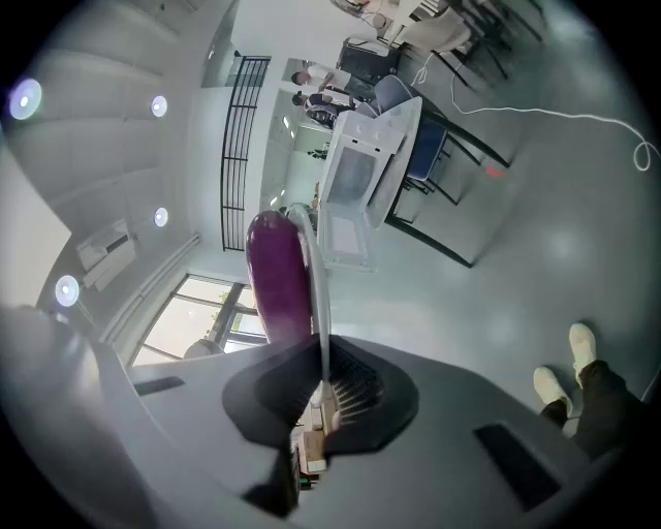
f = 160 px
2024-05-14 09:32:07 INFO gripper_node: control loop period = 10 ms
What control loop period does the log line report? 10 ms
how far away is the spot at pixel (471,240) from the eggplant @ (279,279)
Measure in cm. 121.1
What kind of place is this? It's a bright indoor room with a smooth grey floor and white walls.
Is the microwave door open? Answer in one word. Yes
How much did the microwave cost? The photo can't tell me that.
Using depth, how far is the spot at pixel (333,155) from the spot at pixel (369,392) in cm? 72.9
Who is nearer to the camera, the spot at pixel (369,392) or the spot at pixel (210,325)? spot at pixel (369,392)
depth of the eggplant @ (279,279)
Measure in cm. 11.1
